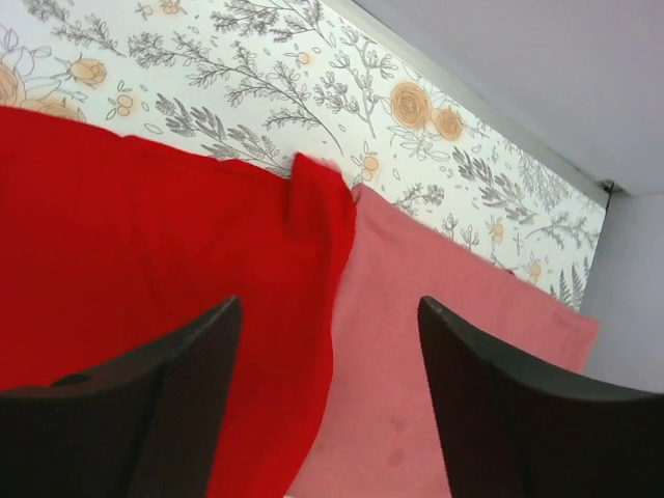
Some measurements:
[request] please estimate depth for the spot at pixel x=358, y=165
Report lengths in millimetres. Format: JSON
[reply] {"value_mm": 319}
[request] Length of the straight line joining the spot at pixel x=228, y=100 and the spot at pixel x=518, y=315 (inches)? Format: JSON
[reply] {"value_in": 11.0}
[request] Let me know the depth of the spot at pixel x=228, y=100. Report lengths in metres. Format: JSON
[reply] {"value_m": 0.283}
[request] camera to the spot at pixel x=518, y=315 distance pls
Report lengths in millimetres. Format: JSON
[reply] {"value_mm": 333}
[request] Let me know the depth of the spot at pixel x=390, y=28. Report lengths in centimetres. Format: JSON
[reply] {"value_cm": 34.4}
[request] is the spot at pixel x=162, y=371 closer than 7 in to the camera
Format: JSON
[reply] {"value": true}
